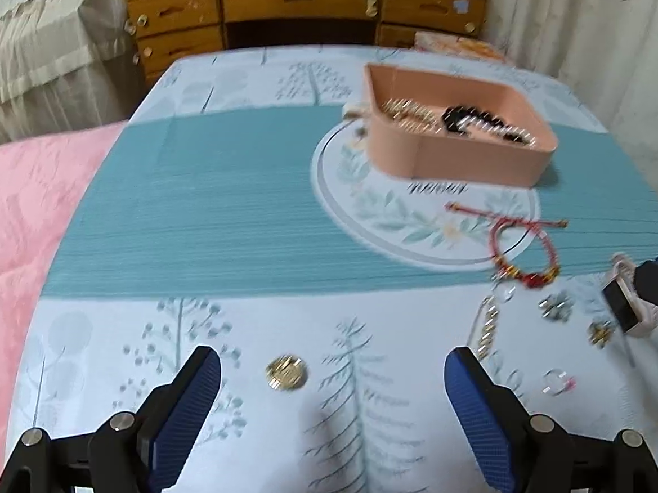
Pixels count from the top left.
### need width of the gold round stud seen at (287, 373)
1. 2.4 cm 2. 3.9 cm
1. 2.4 cm

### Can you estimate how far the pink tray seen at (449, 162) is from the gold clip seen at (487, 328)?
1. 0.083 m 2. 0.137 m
2. 0.137 m

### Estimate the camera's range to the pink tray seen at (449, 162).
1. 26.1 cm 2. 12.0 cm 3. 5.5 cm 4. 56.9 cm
1. 26.1 cm

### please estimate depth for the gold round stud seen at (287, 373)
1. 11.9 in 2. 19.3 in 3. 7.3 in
3. 7.3 in

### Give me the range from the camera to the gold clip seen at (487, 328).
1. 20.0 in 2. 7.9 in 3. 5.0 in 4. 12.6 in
2. 7.9 in

